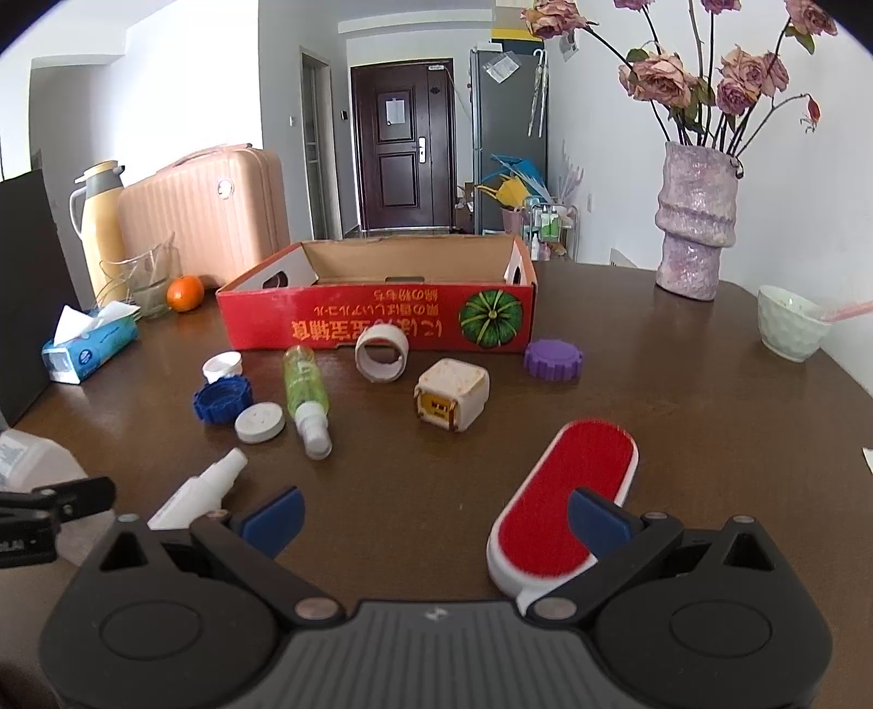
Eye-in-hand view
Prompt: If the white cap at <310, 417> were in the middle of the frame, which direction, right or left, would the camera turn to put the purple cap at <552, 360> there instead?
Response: Right.

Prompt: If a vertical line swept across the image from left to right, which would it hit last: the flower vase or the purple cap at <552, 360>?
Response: The flower vase.

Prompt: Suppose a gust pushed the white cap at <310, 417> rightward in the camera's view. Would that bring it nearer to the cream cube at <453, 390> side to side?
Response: Yes.

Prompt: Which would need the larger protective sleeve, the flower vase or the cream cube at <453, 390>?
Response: The flower vase.

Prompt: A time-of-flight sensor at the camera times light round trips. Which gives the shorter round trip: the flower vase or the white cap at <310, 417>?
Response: The white cap.

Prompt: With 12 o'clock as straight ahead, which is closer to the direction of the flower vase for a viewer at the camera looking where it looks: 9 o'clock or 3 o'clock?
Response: 3 o'clock.

